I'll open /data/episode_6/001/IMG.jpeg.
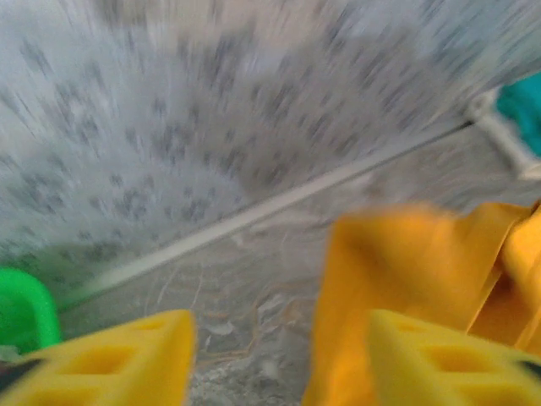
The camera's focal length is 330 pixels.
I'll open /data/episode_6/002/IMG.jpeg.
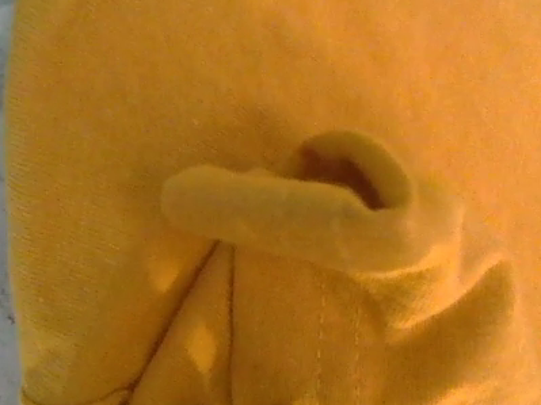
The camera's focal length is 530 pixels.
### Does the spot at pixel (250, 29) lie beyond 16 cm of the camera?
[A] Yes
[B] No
B

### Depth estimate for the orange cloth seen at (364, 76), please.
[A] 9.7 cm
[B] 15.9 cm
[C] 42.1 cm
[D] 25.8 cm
A

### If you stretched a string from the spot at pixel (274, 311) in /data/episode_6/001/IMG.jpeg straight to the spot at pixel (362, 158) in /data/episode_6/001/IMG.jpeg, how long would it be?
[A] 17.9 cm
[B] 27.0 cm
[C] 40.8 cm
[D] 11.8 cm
B

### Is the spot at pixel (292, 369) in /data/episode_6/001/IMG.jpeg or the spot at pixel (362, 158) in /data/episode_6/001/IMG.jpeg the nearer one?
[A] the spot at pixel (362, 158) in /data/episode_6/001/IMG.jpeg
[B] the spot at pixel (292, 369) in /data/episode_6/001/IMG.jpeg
B

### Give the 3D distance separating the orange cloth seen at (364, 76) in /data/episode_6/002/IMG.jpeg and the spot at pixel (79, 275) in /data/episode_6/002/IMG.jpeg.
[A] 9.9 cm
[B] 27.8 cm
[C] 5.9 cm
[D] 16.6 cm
C

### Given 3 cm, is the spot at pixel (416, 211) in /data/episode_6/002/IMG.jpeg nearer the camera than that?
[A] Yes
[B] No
B

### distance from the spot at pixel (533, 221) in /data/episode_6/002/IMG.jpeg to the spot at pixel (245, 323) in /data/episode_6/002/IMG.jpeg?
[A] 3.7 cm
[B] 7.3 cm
B

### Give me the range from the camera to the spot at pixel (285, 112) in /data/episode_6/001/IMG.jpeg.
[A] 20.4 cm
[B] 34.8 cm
B

